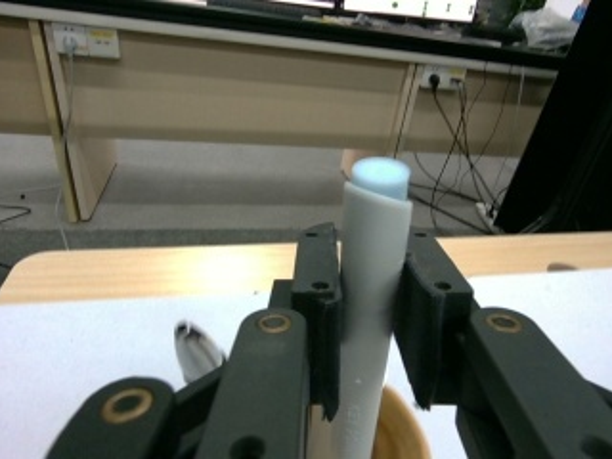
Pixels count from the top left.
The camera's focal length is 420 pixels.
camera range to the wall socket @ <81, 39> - 127 cm
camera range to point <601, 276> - 41 cm
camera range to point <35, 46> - 125 cm
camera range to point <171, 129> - 148 cm
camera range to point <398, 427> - 17 cm
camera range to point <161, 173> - 199 cm
